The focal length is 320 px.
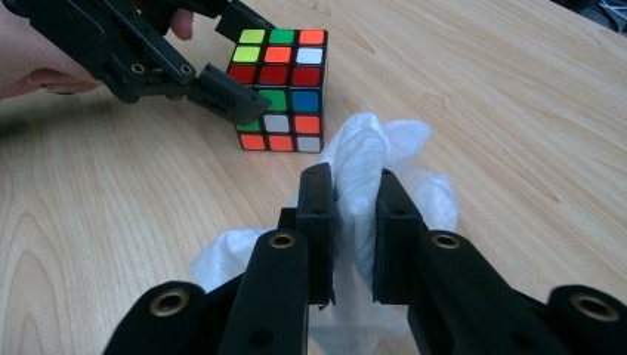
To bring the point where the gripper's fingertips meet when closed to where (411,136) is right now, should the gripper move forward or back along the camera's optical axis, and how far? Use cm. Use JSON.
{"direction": "forward", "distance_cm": 2.3}

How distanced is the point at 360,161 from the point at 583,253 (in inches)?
6.27

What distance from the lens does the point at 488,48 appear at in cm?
27.6

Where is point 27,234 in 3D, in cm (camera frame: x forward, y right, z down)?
(18.9, -16.9, 3.4)

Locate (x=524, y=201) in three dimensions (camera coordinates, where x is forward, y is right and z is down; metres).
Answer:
(0.190, 0.126, 0.015)

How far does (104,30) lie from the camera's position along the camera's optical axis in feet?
0.438

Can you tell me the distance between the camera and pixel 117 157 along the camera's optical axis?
22.1 cm

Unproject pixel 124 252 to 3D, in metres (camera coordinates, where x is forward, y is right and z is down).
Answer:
(0.181, -0.106, 0.043)

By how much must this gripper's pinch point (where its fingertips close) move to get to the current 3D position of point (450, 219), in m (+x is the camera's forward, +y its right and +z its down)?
(0.006, 0.042, 0.009)

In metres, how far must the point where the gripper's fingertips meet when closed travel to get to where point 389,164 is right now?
0.024

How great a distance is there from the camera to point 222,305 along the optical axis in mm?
63

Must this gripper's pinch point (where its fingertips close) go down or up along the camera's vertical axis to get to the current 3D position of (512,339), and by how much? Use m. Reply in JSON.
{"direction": "down", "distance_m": 0.017}

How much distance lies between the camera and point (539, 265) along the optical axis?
16.9cm

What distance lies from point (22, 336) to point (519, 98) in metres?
0.338

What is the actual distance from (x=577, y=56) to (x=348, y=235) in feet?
0.985

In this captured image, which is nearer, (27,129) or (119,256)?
(119,256)

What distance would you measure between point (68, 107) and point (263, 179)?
17.7 centimetres

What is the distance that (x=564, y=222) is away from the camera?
18.2cm

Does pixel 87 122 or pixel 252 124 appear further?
pixel 87 122

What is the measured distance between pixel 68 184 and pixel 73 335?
9.9 cm

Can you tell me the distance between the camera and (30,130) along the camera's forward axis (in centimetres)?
23.8

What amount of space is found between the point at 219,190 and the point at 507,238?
17.1cm

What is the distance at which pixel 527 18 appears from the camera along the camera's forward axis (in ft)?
0.984

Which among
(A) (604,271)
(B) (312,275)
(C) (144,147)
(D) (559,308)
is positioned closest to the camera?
(D) (559,308)

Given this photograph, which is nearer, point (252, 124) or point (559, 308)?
point (559, 308)

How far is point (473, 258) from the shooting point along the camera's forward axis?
6.4 cm

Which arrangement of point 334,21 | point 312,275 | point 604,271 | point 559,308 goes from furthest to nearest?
1. point 334,21
2. point 604,271
3. point 312,275
4. point 559,308
